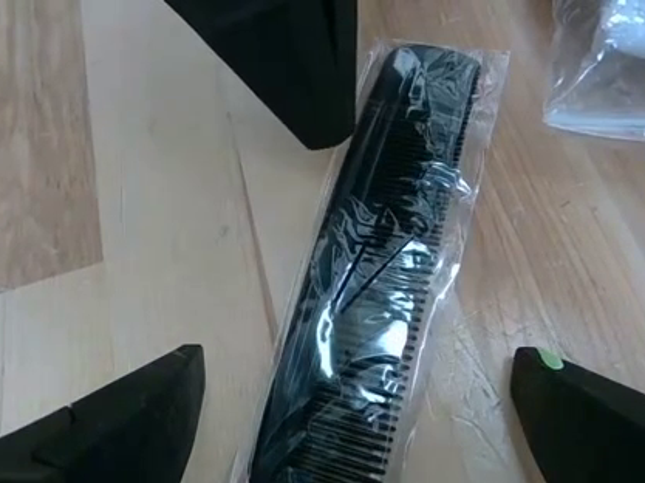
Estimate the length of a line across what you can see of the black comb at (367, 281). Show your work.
Real size ≈ 3.2 cm
Opposite edges: (308, 266), (432, 298)
Apparent size = √((432 − 308)² + (298 − 266)²) = 128 px
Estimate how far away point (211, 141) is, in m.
0.147
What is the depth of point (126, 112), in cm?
15.6
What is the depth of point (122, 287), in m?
0.135
